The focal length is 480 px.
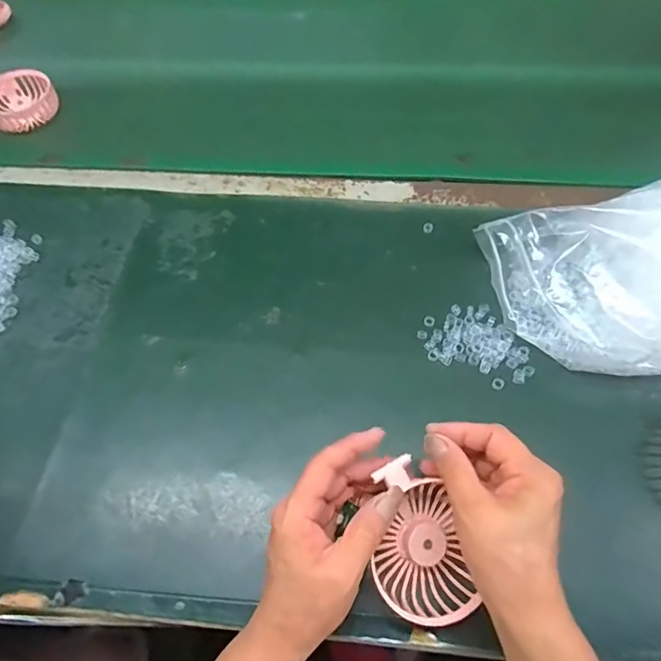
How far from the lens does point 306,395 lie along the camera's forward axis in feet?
1.364

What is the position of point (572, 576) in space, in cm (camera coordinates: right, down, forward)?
(18.2, 18.5, 35.6)

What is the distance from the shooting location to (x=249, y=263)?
48.7 centimetres

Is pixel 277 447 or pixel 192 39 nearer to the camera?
pixel 277 447

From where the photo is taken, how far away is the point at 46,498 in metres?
0.394

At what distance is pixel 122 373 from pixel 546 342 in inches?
14.77

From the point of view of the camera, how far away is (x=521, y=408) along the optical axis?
1.325ft

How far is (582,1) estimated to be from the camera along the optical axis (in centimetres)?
71.9

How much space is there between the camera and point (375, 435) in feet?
1.036

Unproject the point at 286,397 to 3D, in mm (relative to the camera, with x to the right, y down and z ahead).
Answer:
(-37, 57, 416)

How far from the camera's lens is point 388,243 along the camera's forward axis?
1.618 ft

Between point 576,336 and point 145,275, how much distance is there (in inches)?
16.15

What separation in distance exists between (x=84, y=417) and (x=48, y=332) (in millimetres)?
103

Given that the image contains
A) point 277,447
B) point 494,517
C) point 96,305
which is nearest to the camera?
point 494,517

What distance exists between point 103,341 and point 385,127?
0.427 m

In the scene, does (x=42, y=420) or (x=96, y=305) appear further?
(x=96, y=305)

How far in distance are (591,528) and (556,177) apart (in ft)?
1.222

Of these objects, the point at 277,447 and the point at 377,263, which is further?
the point at 377,263

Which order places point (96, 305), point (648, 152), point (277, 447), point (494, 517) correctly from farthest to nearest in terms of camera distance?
point (648, 152) > point (96, 305) > point (277, 447) > point (494, 517)

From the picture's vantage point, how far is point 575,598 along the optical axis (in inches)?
13.60

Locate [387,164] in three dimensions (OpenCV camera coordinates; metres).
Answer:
(0.076, -0.218, 0.636)

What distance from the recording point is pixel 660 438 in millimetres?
374

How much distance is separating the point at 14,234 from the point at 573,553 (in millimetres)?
609
